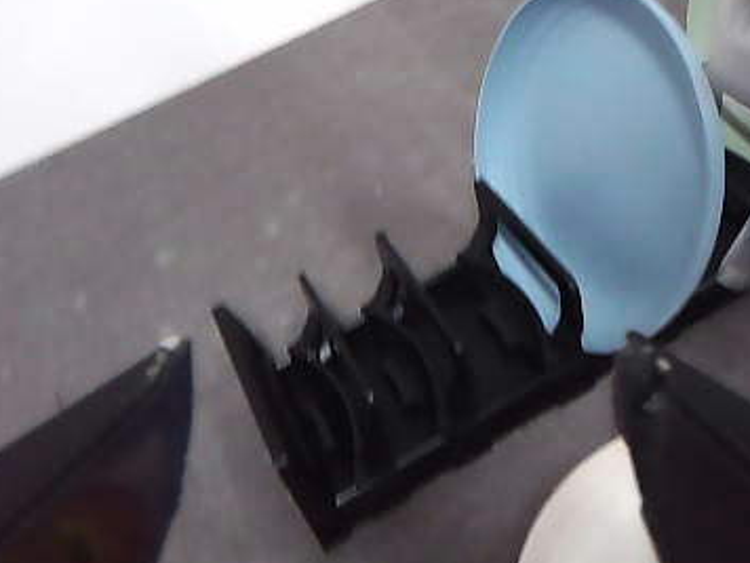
**Project the fingertip-to-blue plate at <601, 152> vector onto the approach axis: how long is it (inches)? Answer in a sentence.**
That'd be 15.8 inches.

**For the blue plate at <601, 152>, what's the left/right correction for the gripper (inches)? Tell me briefly.**
Should be 4.3 inches to the right.

